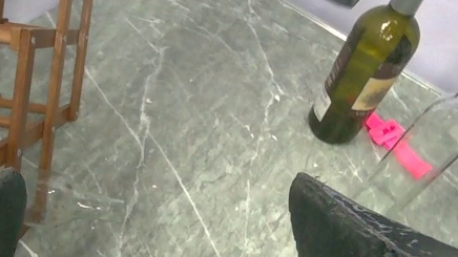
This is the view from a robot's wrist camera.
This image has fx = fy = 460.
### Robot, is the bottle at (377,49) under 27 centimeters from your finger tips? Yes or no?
No.

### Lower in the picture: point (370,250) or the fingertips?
Point (370,250).

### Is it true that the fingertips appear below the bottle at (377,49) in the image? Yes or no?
Yes.

